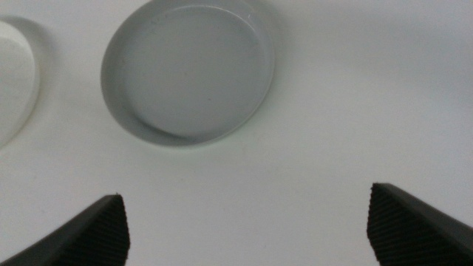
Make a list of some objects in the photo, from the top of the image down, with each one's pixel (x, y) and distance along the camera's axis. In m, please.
gray round plate: [177, 72], 0.372 m
white round plate: [19, 74], 0.399 m

